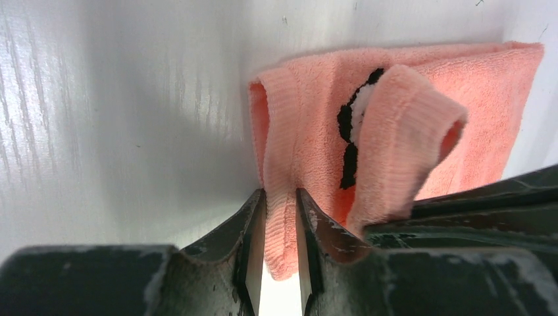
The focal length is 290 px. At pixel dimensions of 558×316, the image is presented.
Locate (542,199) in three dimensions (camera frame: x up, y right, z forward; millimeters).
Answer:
(-11, 73, 79)

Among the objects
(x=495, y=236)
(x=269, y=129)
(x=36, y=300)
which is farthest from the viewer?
(x=269, y=129)

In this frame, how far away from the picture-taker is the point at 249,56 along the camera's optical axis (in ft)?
0.40

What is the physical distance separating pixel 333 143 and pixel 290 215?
45 mm

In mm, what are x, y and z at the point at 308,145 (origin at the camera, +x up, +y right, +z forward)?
(7, 12, 142)

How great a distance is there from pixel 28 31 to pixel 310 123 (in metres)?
0.11

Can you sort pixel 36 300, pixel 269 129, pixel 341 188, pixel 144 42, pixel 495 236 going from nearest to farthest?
pixel 36 300
pixel 495 236
pixel 144 42
pixel 269 129
pixel 341 188

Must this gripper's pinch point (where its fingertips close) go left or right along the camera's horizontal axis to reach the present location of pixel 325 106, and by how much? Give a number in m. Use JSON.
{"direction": "right", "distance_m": 0.023}

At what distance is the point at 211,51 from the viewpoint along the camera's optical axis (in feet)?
0.37

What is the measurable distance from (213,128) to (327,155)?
61 mm

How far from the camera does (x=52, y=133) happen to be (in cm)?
9.4

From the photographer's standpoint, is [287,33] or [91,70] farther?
[287,33]

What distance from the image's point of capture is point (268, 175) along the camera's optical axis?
13.6 centimetres

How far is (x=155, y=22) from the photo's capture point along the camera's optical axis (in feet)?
0.32

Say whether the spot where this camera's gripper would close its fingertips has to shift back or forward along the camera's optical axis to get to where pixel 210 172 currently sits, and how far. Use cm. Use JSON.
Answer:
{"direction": "back", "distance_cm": 1.9}

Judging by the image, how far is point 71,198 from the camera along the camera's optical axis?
0.338 ft

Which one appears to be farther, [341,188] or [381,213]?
[341,188]

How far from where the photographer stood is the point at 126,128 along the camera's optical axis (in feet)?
0.34

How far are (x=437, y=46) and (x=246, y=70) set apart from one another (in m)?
0.14

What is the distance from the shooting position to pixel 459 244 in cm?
8.8

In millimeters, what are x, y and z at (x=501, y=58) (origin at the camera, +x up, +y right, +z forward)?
(75, 162, 210)

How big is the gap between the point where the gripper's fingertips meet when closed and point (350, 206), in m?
0.05

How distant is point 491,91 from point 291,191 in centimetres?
18.1

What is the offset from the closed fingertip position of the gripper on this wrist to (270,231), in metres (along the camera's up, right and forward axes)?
(-0.020, -0.005, 0.004)

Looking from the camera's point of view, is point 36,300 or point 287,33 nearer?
point 36,300

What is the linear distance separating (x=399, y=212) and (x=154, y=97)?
104 mm

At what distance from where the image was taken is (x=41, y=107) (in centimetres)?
9.0
